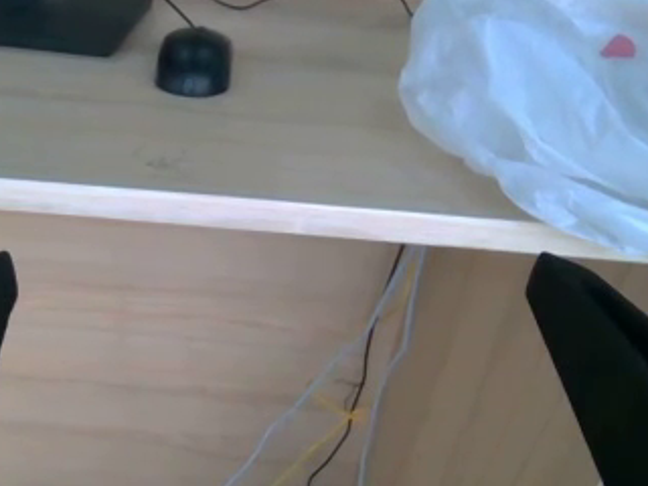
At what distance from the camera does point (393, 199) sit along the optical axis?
370 mm

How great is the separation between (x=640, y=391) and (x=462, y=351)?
660 mm

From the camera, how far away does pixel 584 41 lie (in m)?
0.342

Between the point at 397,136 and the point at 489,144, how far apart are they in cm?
9.4

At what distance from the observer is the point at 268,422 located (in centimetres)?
104.5

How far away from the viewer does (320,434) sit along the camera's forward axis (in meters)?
1.053

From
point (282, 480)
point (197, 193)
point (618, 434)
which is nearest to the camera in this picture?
point (618, 434)

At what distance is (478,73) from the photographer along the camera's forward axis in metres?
0.356

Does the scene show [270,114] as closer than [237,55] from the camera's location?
Yes

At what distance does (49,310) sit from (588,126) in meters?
0.795

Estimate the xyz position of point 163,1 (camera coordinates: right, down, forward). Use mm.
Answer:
(-148, -218, 607)

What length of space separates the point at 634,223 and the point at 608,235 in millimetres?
14

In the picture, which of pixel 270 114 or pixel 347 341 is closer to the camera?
pixel 270 114

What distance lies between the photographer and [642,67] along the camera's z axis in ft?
1.039

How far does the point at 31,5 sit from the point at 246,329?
54.3 centimetres

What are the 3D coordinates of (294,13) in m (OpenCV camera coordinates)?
(-0.030, -0.206, 0.623)

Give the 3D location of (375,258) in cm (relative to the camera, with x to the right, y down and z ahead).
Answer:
(6.4, 2.2, 90.9)

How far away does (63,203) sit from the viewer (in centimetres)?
34.1

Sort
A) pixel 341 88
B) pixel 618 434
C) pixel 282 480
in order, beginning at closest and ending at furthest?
1. pixel 618 434
2. pixel 341 88
3. pixel 282 480

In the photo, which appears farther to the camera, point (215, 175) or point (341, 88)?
point (341, 88)

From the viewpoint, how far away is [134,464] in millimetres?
1079

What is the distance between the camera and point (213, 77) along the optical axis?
44.7 cm

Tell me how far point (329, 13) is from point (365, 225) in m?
0.342
